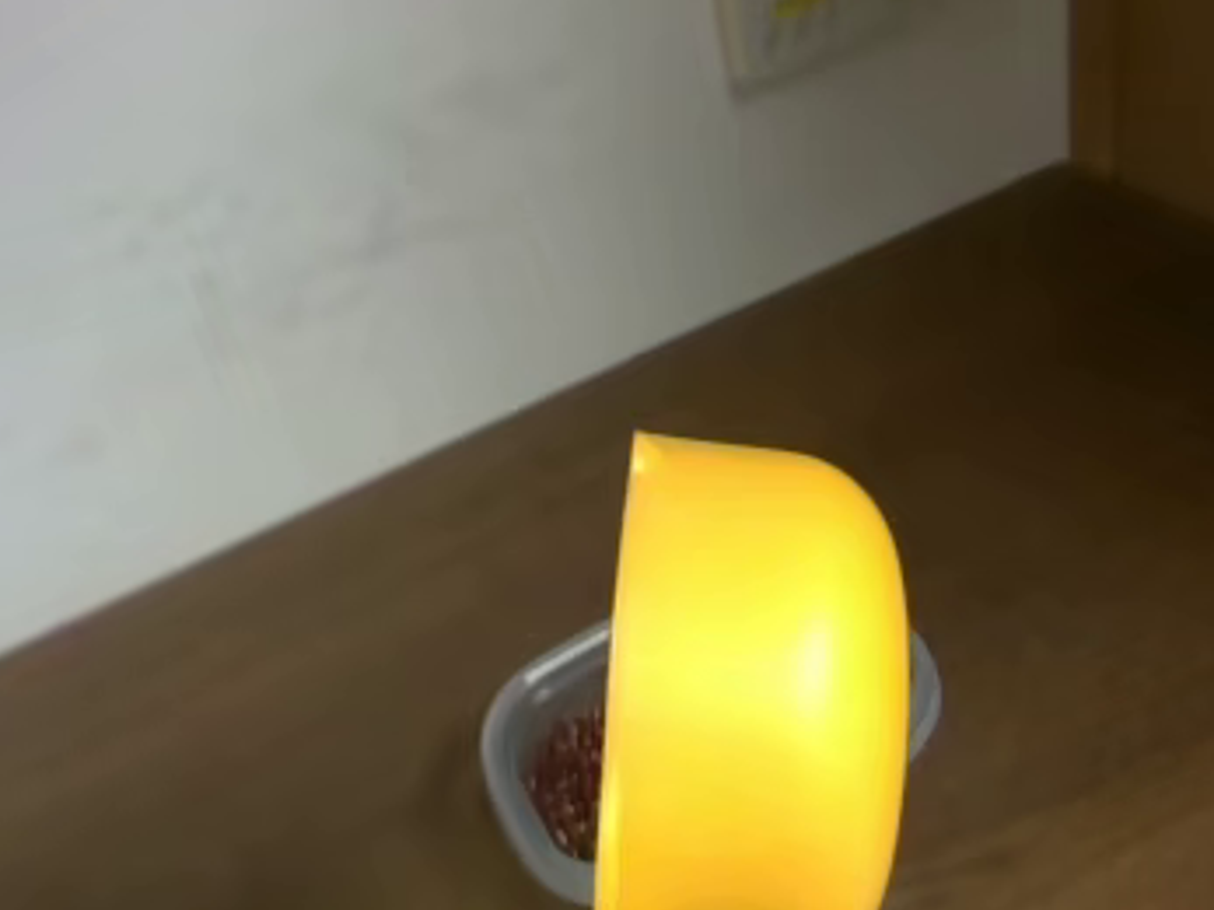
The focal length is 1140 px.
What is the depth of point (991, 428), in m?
0.60
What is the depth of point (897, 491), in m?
0.58
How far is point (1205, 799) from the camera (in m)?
0.42
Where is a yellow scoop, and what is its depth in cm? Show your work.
Location: (757, 666)
Endpoints: (606, 712), (903, 731)
Size in pixels = √((903 − 606)² + (731 − 712)²) = 298 px
Real size ≈ 2.7 cm
Distance = focal length × real size ÷ size in pixels = 1140 × 2.7 ÷ 298 = 10.3 cm
